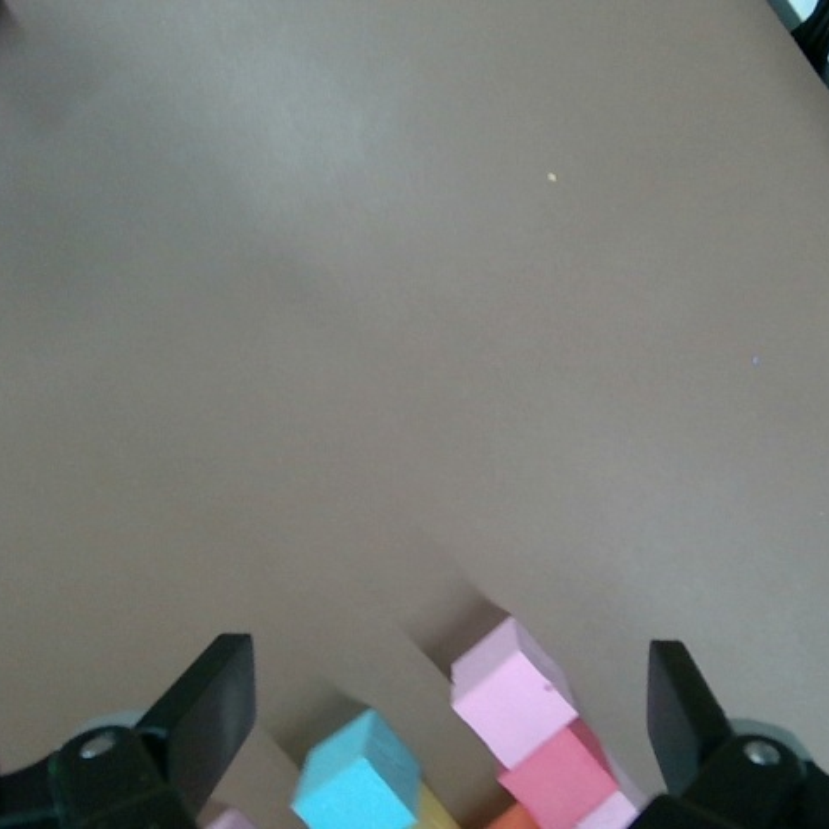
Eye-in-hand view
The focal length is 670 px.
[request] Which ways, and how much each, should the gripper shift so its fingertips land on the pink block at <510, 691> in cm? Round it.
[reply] 2 cm to the right, 14 cm down, 26 cm forward
